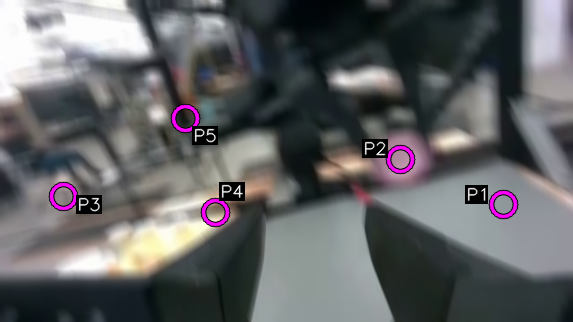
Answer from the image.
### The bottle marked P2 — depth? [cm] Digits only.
14

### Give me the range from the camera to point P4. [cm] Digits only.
58

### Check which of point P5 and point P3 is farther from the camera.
point P3

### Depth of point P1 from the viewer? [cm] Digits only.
39

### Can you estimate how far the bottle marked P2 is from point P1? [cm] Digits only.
35

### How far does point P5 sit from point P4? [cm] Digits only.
35

